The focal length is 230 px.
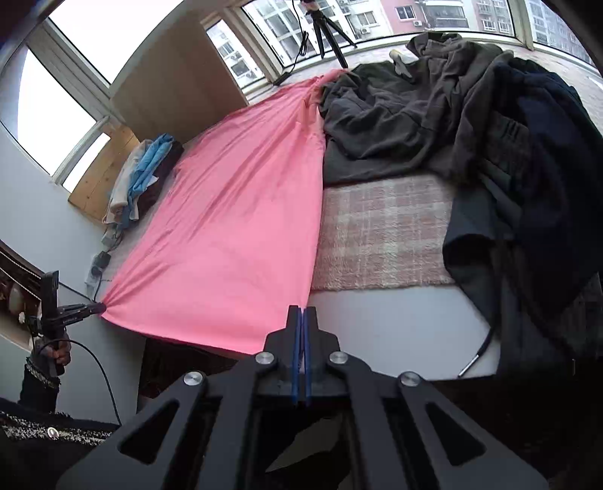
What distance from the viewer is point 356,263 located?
0.195 meters

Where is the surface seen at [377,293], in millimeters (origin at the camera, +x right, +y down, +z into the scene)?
(59, 33, 175)

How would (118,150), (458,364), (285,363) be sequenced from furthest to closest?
1. (118,150)
2. (458,364)
3. (285,363)

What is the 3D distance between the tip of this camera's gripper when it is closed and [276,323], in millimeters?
76

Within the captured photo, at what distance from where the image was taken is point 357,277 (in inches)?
7.43

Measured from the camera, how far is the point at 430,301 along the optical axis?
15.1cm

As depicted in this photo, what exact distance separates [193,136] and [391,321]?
2.835ft

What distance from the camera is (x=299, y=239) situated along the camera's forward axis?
0.230 meters

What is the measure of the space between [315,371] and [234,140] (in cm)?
50.4

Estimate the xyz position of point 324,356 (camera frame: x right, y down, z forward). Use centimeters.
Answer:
(0.8, 4.0, 8.1)

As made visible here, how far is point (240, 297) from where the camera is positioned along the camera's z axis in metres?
0.231

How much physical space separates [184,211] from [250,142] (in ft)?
0.603

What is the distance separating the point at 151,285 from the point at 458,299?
0.410 meters

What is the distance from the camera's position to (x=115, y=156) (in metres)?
0.696

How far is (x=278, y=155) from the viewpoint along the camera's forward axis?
13.22 inches

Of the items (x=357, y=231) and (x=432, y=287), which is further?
(x=357, y=231)

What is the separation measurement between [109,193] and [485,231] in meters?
1.101

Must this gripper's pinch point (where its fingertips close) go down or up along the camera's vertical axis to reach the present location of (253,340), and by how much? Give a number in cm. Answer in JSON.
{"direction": "down", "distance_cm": 4.4}

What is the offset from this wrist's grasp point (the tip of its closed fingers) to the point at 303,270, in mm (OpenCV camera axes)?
(0, -20, 72)

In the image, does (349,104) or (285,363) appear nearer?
(285,363)

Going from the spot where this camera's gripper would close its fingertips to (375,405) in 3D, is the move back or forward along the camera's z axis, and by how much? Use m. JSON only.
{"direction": "back", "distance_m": 0.077}

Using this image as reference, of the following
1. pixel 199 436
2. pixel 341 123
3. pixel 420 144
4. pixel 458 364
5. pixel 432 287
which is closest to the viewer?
pixel 199 436

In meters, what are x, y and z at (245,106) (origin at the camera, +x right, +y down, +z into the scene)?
(-0.174, -0.443, 0.594)

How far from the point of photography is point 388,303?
6.58 inches

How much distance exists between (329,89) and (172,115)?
64.9 cm

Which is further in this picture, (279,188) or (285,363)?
(279,188)

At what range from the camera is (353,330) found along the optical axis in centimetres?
17.0
